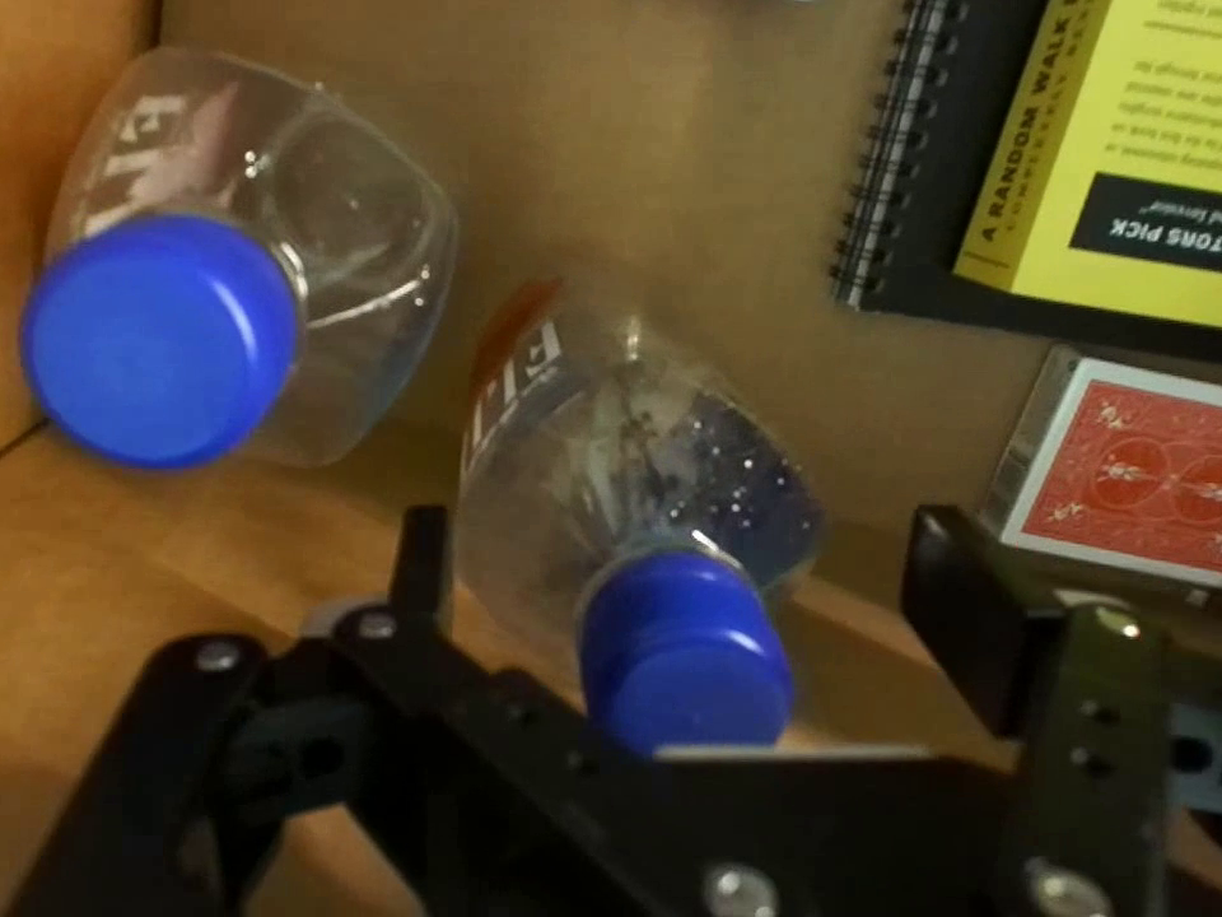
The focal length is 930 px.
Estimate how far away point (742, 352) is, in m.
0.296
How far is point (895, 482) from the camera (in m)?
0.313
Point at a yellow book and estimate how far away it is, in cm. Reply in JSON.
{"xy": [1171, 180], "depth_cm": 24.0}
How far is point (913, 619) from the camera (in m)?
0.161
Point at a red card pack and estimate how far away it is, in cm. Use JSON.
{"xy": [1171, 473], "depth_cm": 29.6}
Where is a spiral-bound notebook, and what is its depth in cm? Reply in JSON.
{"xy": [917, 256], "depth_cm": 27.7}
